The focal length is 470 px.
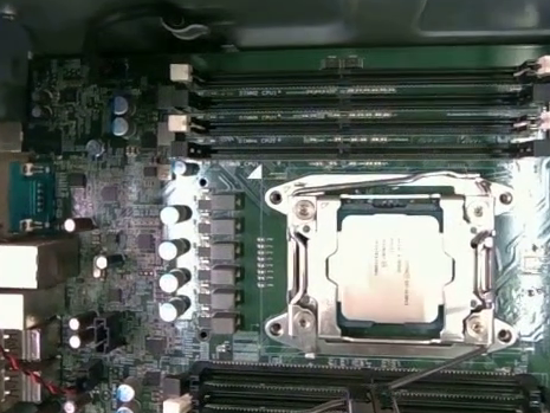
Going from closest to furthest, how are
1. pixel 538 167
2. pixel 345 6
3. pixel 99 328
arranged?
1. pixel 345 6
2. pixel 538 167
3. pixel 99 328

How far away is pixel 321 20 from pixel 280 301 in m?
0.114

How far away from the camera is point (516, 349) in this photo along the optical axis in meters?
0.186

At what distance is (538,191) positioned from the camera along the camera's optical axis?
0.181m

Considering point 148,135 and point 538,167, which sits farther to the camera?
point 148,135

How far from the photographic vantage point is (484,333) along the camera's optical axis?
0.600 ft

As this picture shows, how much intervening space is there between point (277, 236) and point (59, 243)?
0.091 meters

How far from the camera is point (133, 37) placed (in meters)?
0.189

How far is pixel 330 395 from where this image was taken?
0.635 ft

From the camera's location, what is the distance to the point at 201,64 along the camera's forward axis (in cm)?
20.2

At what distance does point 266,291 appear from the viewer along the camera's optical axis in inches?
7.95

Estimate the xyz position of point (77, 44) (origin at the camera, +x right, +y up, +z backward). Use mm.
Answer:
(-83, 68, -199)

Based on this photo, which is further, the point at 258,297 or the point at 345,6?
the point at 258,297

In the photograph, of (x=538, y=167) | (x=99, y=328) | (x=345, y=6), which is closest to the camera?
(x=345, y=6)

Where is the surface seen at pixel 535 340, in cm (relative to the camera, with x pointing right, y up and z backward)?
(10.5, -5.4, -18.4)

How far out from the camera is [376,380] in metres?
0.191

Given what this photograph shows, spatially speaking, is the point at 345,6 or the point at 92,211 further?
the point at 92,211

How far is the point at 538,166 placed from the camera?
0.181 m

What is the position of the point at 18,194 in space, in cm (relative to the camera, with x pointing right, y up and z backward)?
(-11.1, 0.5, -21.0)

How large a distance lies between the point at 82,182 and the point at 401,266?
14.2 cm

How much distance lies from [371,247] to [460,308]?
0.042 metres

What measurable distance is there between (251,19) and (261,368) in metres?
0.141

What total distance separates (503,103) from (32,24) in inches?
7.17
